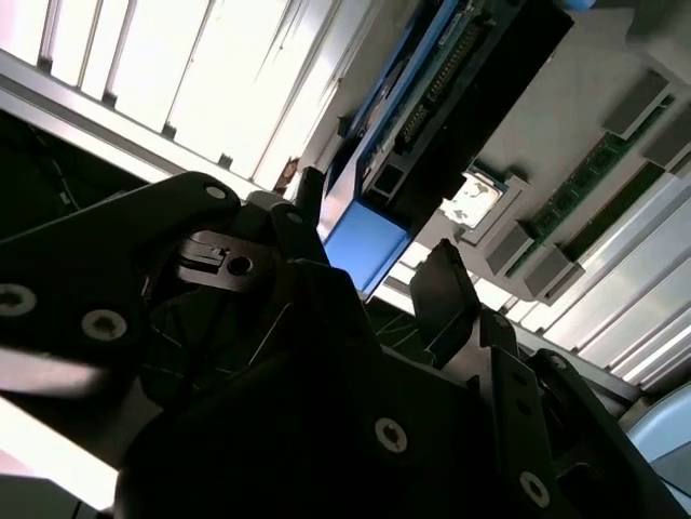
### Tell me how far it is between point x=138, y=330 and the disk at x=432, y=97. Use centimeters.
9.3 cm

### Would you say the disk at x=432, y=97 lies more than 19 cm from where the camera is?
no

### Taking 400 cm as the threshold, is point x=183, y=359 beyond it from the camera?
no

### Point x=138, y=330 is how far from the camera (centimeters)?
6.4 cm

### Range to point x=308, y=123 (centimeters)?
27.2 cm

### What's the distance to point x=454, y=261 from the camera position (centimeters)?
14.7 cm

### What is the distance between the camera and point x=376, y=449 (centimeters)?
6.0 cm

